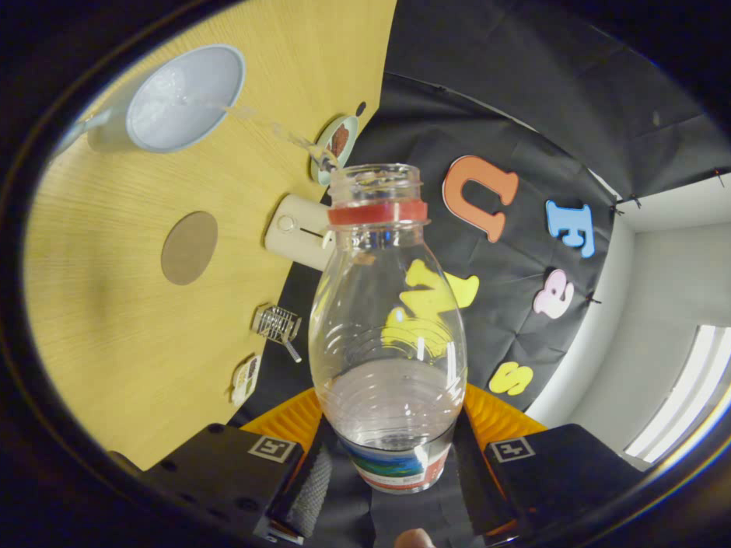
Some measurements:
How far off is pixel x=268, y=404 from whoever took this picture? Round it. 0.83 meters
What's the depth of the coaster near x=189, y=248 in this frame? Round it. 0.29 meters
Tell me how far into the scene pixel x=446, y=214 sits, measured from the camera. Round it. 0.83 meters
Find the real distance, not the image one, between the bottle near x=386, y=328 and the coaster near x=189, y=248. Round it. 0.33 meters
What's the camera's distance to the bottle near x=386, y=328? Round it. 0.08 meters
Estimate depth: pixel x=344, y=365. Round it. 0.08 meters
